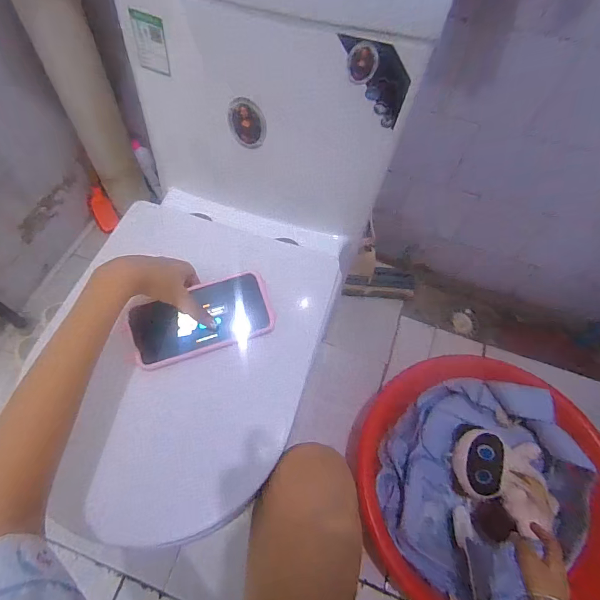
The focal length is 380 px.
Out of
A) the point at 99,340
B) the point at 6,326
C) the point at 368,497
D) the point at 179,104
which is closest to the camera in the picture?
the point at 99,340

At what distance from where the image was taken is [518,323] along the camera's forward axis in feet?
3.575

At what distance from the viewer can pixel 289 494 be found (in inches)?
17.25

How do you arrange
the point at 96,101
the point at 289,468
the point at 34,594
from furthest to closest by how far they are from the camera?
the point at 96,101 → the point at 289,468 → the point at 34,594

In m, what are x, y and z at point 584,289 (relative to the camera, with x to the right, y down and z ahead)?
(0.696, -0.025, 0.975)

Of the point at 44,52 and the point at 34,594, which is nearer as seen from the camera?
the point at 34,594

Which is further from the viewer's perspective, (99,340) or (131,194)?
(131,194)

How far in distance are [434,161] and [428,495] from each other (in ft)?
2.274

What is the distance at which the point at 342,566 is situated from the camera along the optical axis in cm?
43.4

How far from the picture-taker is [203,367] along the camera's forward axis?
0.454 metres

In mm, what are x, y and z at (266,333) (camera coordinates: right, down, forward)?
(-44, 42, 473)

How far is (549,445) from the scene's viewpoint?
0.783 metres

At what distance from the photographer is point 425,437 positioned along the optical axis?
0.828 metres

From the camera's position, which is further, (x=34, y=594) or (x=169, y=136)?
(x=169, y=136)

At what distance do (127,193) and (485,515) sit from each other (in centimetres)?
115.0

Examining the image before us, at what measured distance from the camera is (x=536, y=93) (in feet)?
2.228

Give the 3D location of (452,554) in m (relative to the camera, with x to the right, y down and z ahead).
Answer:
(0.280, 0.471, 0.707)

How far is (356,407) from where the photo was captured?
931 millimetres

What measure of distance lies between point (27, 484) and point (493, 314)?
1.120 m

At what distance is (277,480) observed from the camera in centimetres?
43.8

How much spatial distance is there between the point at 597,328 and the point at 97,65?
4.464 ft

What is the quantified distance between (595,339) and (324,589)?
39.89 inches

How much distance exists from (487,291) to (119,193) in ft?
3.472
